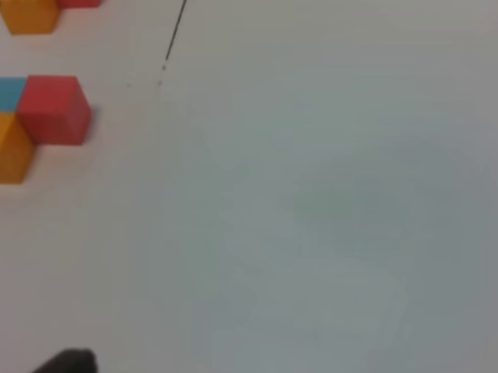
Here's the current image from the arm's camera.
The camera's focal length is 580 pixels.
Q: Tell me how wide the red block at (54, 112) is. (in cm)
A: 5.6
